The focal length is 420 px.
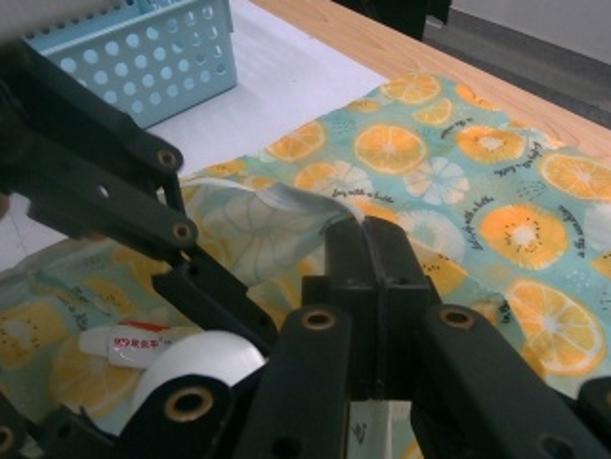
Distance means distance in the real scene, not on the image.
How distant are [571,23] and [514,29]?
20.0 centimetres

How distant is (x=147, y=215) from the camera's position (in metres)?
0.120

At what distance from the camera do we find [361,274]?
0.276ft

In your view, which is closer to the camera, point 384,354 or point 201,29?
point 384,354

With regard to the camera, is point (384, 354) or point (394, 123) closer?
point (384, 354)

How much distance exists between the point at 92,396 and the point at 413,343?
0.613 feet

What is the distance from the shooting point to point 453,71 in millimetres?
383

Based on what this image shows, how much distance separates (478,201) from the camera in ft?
0.854

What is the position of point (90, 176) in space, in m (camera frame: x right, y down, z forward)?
(-0.057, -0.014, 0.113)

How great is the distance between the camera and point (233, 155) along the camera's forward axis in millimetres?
309

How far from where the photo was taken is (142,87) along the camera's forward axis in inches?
12.05

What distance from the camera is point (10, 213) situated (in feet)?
0.949

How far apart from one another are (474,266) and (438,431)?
6.87 inches

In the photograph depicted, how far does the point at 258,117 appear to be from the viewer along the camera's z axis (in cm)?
33.4

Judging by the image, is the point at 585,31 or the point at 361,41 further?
the point at 585,31

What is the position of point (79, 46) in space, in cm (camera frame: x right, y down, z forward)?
(-14.1, -11.4, 26.4)

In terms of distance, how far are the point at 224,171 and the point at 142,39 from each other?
0.339 feet

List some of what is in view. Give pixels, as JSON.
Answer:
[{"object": "white ball", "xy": [197, 368]}]
